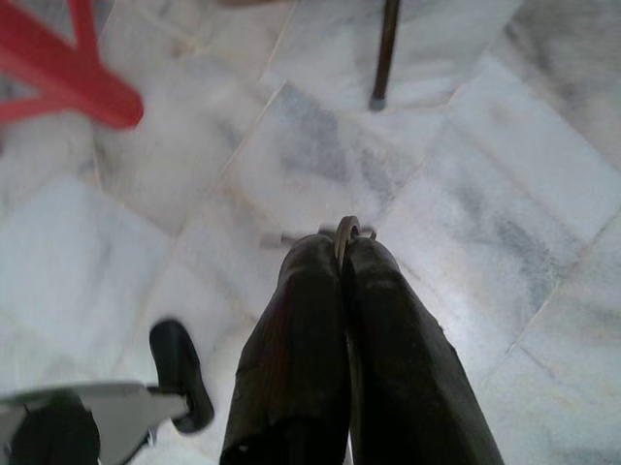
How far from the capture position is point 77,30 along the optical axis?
571 millimetres

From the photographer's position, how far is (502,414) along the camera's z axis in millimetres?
619

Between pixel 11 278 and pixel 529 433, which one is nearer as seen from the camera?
pixel 529 433

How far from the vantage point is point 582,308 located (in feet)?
2.007

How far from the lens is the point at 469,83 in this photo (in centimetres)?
63.5

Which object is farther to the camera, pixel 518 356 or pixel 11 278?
pixel 11 278

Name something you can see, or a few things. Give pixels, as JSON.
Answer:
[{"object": "small metal ring", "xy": [345, 230]}]

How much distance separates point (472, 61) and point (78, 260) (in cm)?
75.9

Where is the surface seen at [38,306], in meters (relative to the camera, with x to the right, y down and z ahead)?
(-0.492, 0.140, 0.696)

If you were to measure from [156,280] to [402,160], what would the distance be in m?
0.465

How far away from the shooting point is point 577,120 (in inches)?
24.37

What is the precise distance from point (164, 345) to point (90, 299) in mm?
165

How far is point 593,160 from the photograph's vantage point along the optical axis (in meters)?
0.616

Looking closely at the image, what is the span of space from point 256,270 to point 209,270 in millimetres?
83

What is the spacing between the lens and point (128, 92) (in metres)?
0.651

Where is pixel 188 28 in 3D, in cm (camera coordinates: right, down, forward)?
(-21.7, -35.6, 68.5)

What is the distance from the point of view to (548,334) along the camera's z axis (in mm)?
616
